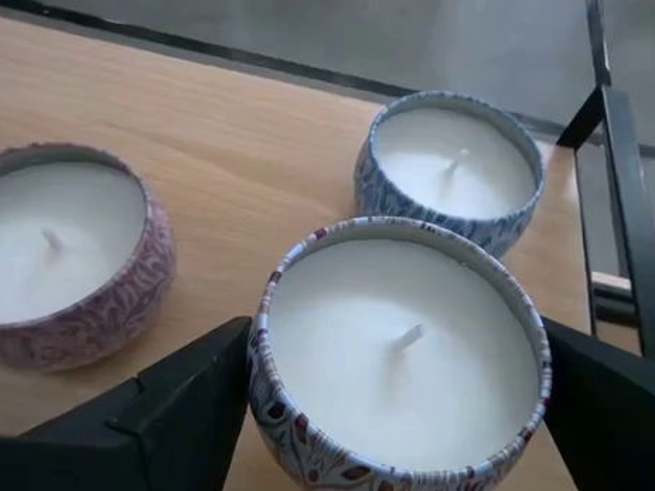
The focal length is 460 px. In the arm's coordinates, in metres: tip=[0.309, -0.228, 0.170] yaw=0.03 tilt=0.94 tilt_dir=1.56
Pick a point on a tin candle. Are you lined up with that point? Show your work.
Tin candle: pixel (398, 371)
Spot straight below the gripper: (399, 333)
Error right in the image ≈ -0.002 m
Error up in the image ≈ -0.014 m
Image right, in the arm's axes = (cos(yaw), sin(yaw)) = (cos(0.03), sin(0.03)) = (1.000, 0.030)
Image up, in the arm's axes = (-sin(yaw), cos(yaw)) = (-0.030, 1.000)
Move = error right * image right + error up * image up = -0.002 * (1.000, 0.030) + (-0.014) * (-0.030, 1.000) = (-0.002, -0.014) m
New position = tip + move = (0.309, -0.228) + (-0.002, -0.014) = (0.307, -0.242) m
Length of the move = sqrt((-0.002)^2 + (-0.014)^2) = 0.014 m
Lined up (within 0.02 m)? 0.014 < 0.02, so yes
